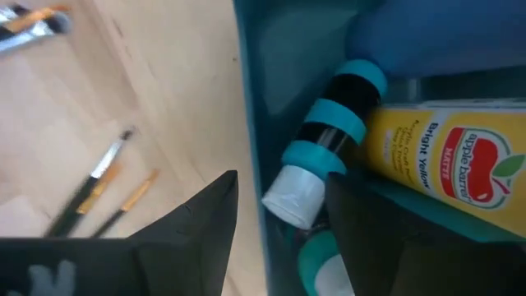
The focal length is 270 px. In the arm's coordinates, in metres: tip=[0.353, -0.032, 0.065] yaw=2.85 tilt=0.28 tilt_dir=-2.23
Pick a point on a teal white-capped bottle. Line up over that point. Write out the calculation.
Teal white-capped bottle: at (325, 152)
Where the gripper would land: (278, 184)
Gap right in the picture ~ 0.023 m
Gap up in the picture ~ 0.015 m
Picture right, in the arm's axes = (cos(yaw), sin(yaw)) = (cos(2.85), sin(2.85)) = (-0.958, 0.287)
Picture up, in the arm's axes = (-sin(yaw), cos(yaw)) = (-0.287, -0.958)
Move = gap right * picture right + gap up * picture up = 0.023 * (-0.958, 0.287) + 0.015 * (-0.287, -0.958) = (-0.026, -0.008) m
New position = tip + move = (0.353, -0.032) + (-0.026, -0.008) = (0.327, -0.040) m
Distance to move = sqrt((-0.026)**2 + (-0.008)**2) = 0.027 m
Lined up before moving (within 0.02 m)? 0.027 >= 0.02, so no
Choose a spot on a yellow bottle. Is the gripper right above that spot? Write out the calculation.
Yellow bottle: at (448, 160)
Where the gripper would land: (278, 184)
Gap right in the picture ~ 0.058 m
Gap up in the picture ~ 0.015 m
Picture right, in the arm's axes = (cos(yaw), sin(yaw)) = (cos(2.85), sin(2.85)) = (-0.958, 0.287)
Picture up, in the arm's axes = (-sin(yaw), cos(yaw)) = (-0.287, -0.958)
Move = gap right * picture right + gap up * picture up = 0.058 * (-0.958, 0.287) + 0.015 * (-0.287, -0.958) = (-0.060, 0.002) m
New position = tip + move = (0.353, -0.032) + (-0.060, 0.002) = (0.293, -0.030) m
Distance to move = sqrt((-0.060)**2 + 0.002**2) = 0.060 m
Lined up (within 0.02 m)? 0.060 >= 0.02, so no
